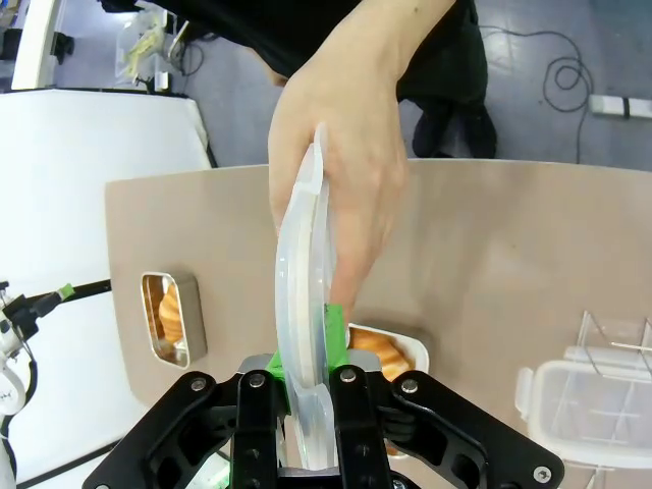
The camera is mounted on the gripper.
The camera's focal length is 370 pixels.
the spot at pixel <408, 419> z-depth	9.6 cm
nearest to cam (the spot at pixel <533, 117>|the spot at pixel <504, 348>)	the spot at pixel <504, 348>
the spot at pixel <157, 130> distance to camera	155.4 cm
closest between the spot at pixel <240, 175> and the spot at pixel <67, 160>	the spot at pixel <240, 175>
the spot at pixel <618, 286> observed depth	32.6 cm
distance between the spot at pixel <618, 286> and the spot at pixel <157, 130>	177.0 cm
